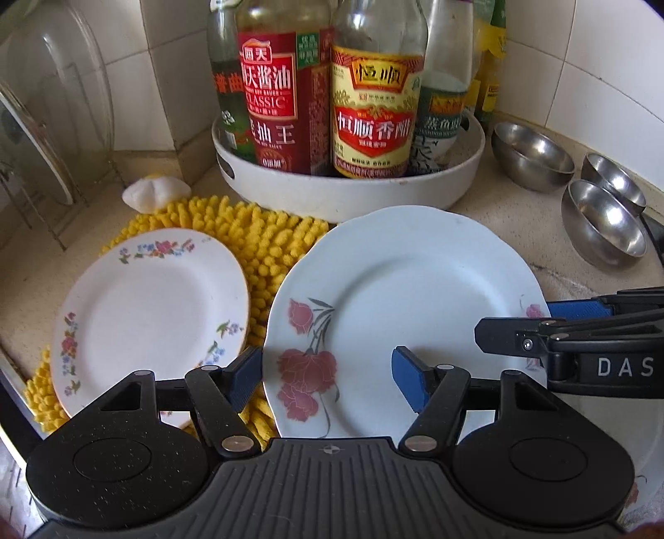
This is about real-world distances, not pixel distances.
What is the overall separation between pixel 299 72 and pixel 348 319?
0.153m

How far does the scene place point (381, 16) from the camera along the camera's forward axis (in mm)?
132

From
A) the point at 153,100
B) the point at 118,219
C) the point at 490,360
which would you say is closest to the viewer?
the point at 490,360

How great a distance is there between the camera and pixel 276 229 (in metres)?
0.241

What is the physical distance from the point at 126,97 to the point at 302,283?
302 mm

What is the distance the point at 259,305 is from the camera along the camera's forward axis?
0.202 metres

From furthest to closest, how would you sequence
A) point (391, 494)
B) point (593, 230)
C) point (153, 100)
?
point (153, 100), point (593, 230), point (391, 494)

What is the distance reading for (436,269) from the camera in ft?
0.544

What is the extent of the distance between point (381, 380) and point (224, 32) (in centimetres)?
27.1

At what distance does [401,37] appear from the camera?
0.470 feet

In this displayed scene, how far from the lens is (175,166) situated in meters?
0.292

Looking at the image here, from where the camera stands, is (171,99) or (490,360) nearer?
(490,360)

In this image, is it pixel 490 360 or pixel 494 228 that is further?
pixel 494 228

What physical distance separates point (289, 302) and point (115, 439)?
109 millimetres

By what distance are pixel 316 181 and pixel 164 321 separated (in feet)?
0.483

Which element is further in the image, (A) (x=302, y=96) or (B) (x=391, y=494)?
(A) (x=302, y=96)

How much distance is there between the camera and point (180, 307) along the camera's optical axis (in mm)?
200

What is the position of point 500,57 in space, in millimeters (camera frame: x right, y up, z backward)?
(208, 273, -262)

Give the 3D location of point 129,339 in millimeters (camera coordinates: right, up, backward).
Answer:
(-142, -42, -184)

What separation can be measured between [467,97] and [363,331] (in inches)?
13.47

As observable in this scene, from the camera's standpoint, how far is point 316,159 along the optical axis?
0.225 metres

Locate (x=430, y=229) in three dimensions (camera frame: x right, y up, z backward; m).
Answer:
(0.055, 0.028, -0.163)

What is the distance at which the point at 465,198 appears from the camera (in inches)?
11.63
